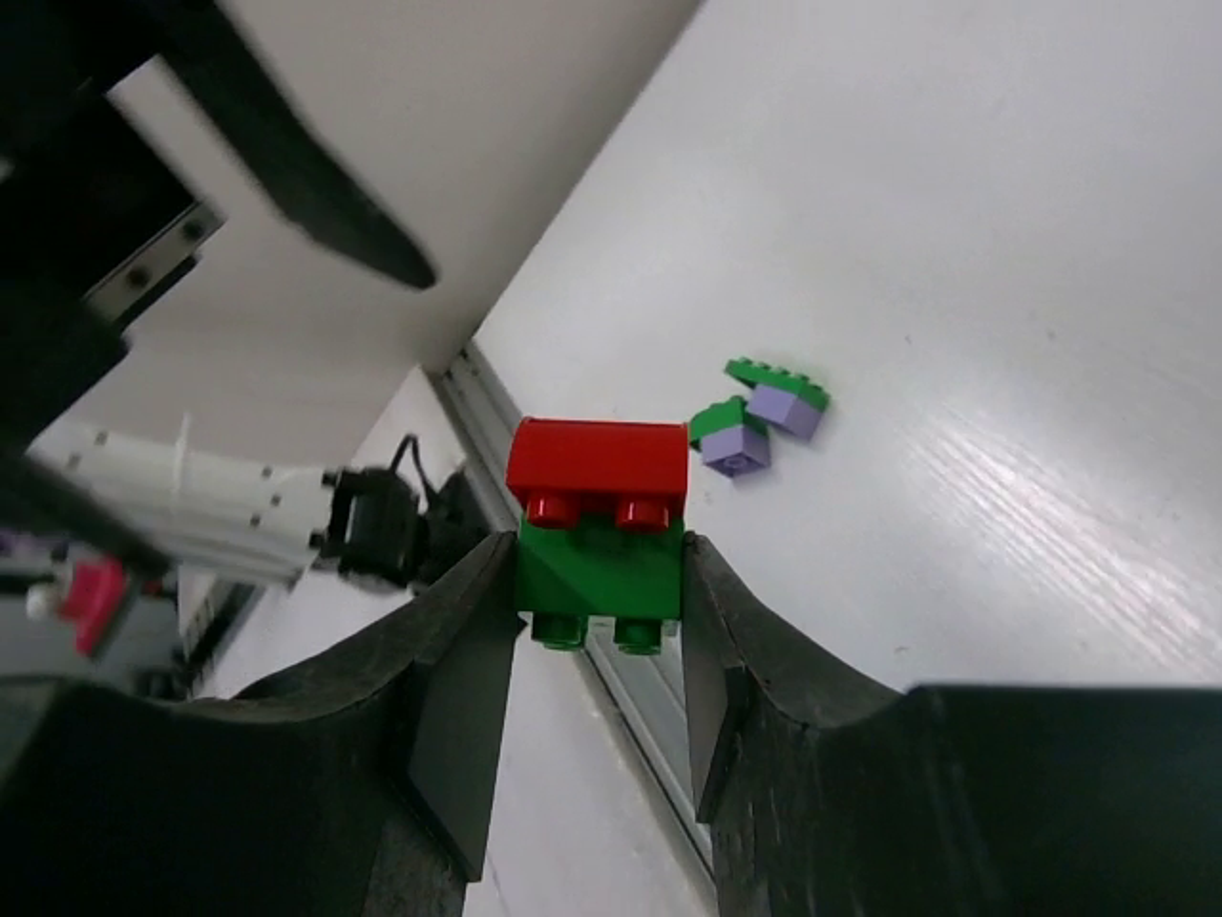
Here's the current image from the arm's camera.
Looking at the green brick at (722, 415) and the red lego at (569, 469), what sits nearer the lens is the red lego.
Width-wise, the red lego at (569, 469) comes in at 0.016 m.
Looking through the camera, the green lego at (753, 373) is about 0.474 m away.
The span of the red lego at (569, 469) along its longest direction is 0.031 m.
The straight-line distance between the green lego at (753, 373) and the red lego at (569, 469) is 0.358 m.
